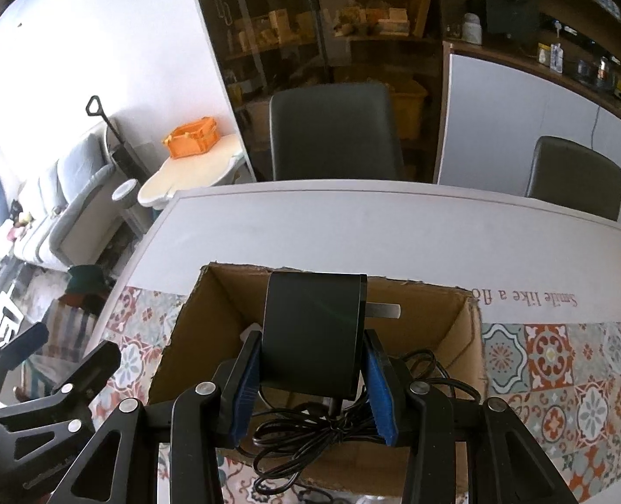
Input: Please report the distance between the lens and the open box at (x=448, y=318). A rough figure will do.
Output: Roughly 8in
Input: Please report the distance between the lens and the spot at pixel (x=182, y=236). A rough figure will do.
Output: Roughly 20in
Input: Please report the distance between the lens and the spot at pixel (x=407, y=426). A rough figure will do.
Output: Roughly 2in
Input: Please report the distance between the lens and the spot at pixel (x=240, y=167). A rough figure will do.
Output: Roughly 51in
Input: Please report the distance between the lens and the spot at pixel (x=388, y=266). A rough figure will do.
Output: Roughly 15in
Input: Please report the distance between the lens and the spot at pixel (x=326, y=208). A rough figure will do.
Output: Roughly 19in
